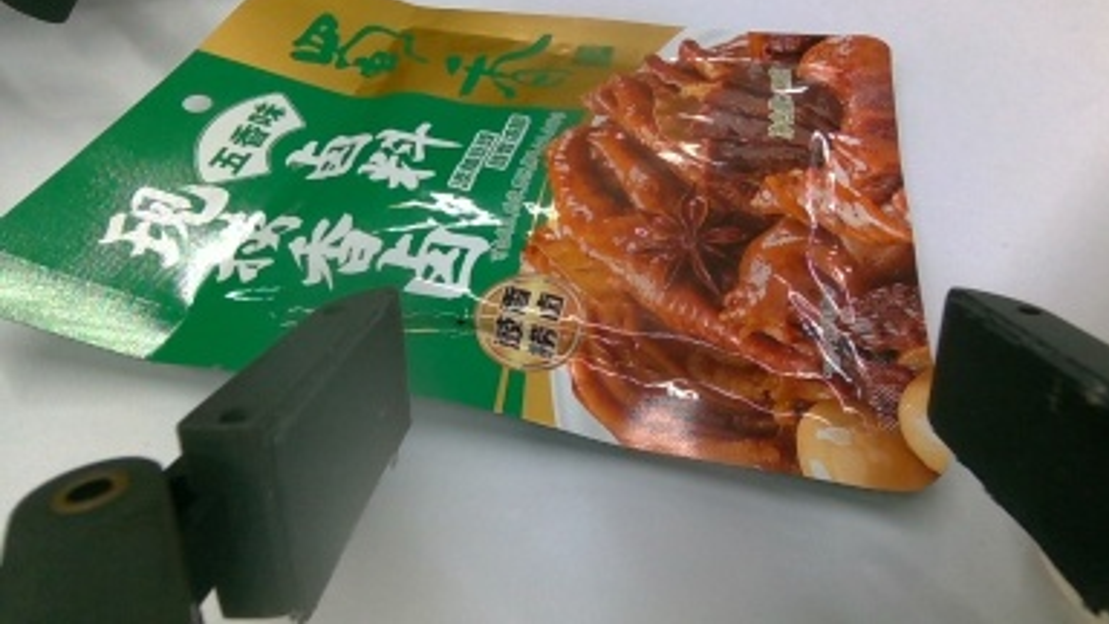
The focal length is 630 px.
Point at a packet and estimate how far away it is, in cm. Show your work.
Position in the image: (613, 186)
Edge pixels: (103, 135), (915, 270)
Size in pixels = √((915 - 103)² + (270 - 135)²) = 823 px
True size ≈ 22.6 cm
Depth = focal length · true size / size in pixels = 630 · 22.6 / 823 = 17.3 cm
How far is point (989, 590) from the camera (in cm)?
11.7
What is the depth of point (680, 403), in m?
0.135
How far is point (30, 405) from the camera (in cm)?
14.8
